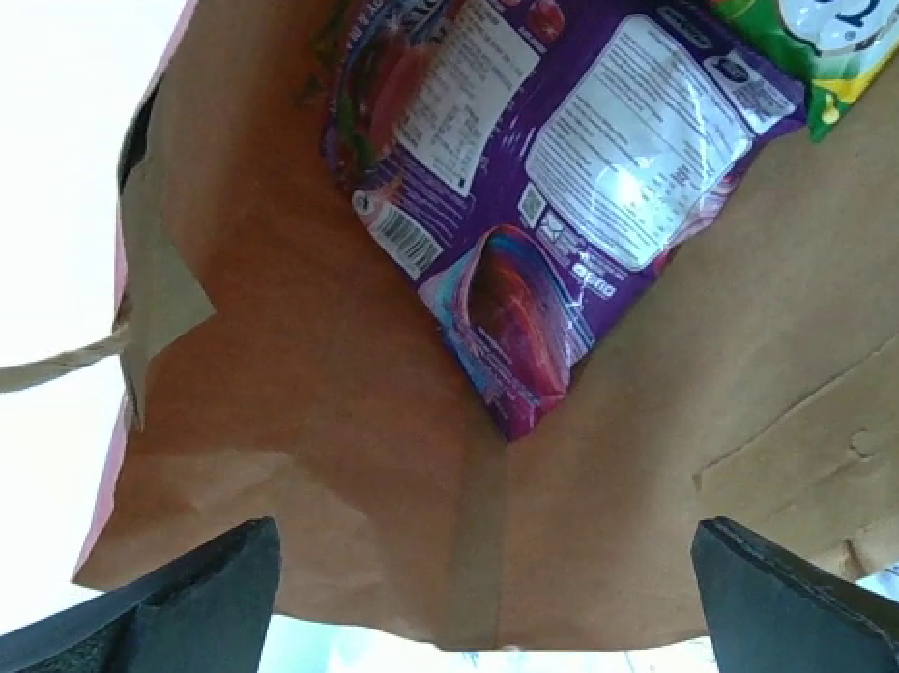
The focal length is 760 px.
Prompt: Which way, left or right, should the yellow-green packet seen at (832,10) be pushed, as seen from the camera, to bring it to the middle of the picture?
Response: left

Prompt: If the arm picks up objects in order from the left of the image to the right, which does it grab first, the purple packet seen at (540,146) or the yellow-green packet seen at (832,10)?
Response: the purple packet

